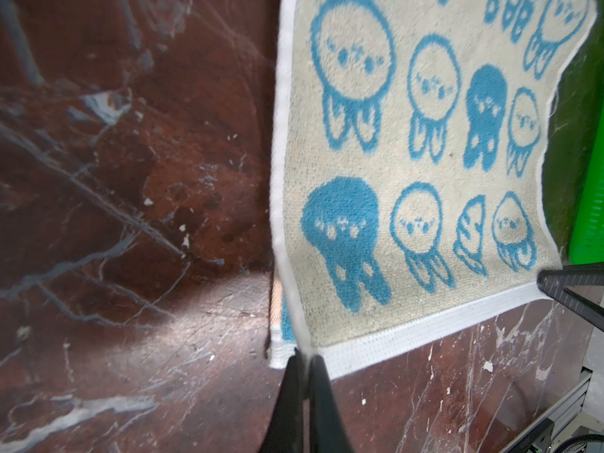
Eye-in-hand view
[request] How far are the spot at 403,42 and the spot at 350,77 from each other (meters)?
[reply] Just about 0.041m.
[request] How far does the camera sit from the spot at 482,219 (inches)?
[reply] Somewhere near 7.6in.
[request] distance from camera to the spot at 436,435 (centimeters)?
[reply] Estimated at 25.2cm.
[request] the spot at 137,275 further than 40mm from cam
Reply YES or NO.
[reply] YES
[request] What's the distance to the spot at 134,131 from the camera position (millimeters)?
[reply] The camera is 95mm from the spot at 134,131.
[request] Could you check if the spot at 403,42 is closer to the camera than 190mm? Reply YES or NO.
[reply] YES
